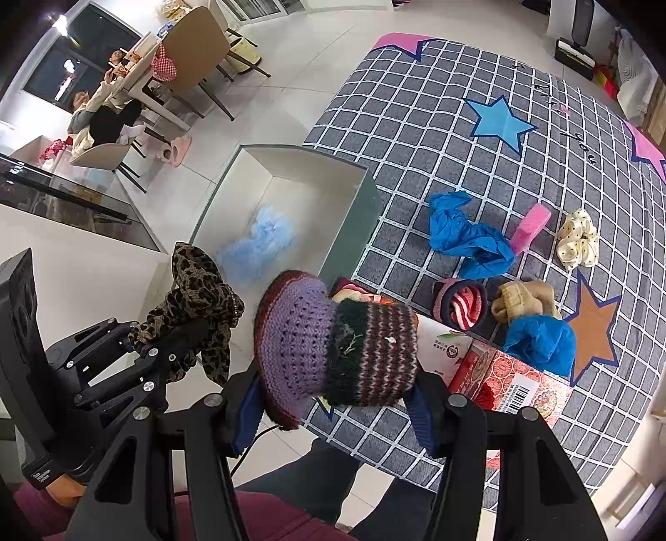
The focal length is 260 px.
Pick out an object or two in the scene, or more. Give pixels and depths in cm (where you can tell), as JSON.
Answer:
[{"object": "pink sponge", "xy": [530, 227], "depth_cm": 20.7}, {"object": "box", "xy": [354, 195]}, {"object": "striped sock roll", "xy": [461, 304], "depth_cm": 24.1}, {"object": "cream scrunchie", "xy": [579, 243]}, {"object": "tan glove", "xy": [524, 297], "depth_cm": 22.3}, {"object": "grid mat", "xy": [416, 125], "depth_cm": 33.4}]

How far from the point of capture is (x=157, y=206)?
149.5 centimetres

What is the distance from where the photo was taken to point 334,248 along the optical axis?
0.821ft

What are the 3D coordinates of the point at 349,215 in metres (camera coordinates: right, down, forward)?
(0.013, -0.068, 0.249)

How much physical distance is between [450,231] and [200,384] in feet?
4.323

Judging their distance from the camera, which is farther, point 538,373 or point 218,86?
point 218,86

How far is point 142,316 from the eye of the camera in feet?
4.323

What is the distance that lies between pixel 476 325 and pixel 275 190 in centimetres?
35.4

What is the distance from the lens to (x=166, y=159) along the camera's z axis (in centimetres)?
151.4

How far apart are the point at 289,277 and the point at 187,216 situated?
1.553 metres

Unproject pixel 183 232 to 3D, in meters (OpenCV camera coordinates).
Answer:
(-0.903, -0.309, 1.316)

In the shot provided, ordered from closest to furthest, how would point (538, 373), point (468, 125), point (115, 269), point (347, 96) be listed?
point (538, 373)
point (468, 125)
point (347, 96)
point (115, 269)

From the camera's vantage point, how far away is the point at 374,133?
0.356m

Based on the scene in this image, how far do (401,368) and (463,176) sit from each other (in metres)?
0.319

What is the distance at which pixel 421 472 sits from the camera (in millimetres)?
260

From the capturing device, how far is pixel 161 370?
12.0cm

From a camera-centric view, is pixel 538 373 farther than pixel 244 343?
No

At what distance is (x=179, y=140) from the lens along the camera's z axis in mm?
1419
